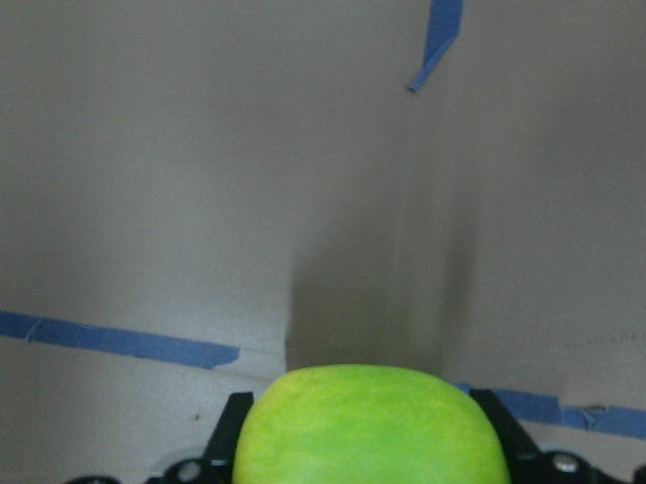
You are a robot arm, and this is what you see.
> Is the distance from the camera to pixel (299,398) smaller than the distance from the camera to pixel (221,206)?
Yes.
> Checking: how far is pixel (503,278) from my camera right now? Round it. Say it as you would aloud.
Fifteen centimetres.
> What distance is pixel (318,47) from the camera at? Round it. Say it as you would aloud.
Fifteen centimetres.
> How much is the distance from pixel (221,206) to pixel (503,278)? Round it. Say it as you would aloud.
Ten centimetres.
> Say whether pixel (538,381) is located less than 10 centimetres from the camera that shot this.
No.
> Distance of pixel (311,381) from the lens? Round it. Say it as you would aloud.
Fourteen centimetres.
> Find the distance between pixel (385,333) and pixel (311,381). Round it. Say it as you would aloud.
Three centimetres.
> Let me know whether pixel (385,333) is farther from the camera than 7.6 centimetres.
Yes.
